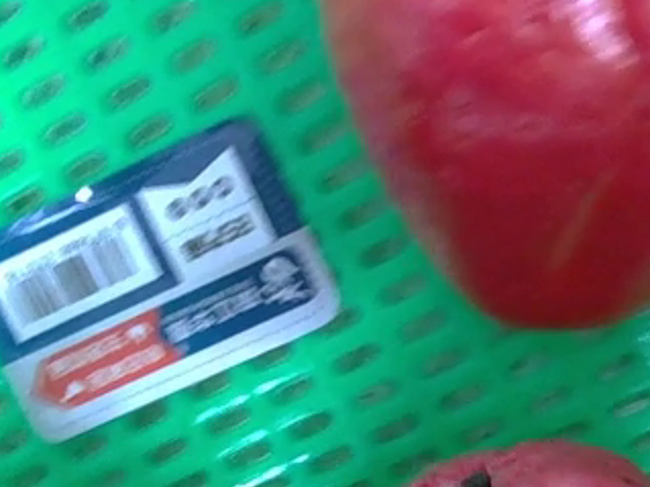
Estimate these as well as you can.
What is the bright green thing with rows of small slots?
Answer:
A perforated plastic surface, like a basket or mat
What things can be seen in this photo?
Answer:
A rounded card-like item with a printed label and two red, fruit-like objects are on a green surface with slots.
Would you say pixel (394,43) sits under 20 cm away from the camera? Write 1 for yes and 0 for no.
Answer:
1
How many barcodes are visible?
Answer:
There is one barcode visible.
When you look at this picture and think about how far things are from the camera, which would you say is nearer, pixel (375,117) or the label sticker at pixel (147,280)?
Answer:
pixel (375,117)
